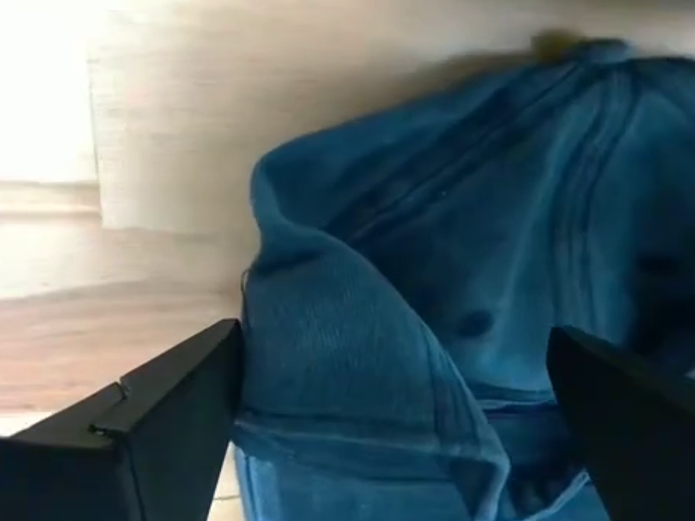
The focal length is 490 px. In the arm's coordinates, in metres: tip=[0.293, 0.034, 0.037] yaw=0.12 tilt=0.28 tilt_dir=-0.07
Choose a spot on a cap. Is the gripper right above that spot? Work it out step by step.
Cap: pixel (382, 365)
Where the gripper would land: (415, 350)
Offset right in the image ~ -0.009 m
Offset up in the image ~ 0.001 m
Image right, in the arm's axes = (cos(yaw), sin(yaw)) = (cos(0.12), sin(0.12)) = (0.993, 0.120)
Image up, in the arm's axes = (-sin(yaw), cos(yaw)) = (-0.120, 0.993)
Move = offset right * image right + offset up * image up = -0.009 * (0.993, 0.120) + 0.001 * (-0.120, 0.993) = (-0.009, 0.000) m
Goal = tip + move = (0.293, 0.034) + (-0.009, 0.000) = (0.284, 0.034) m
Distance to move = sqrt((-0.009)**2 + 0.000**2) = 0.009 m
Lined up (within 0.02 m)? 0.009 < 0.02, so yes
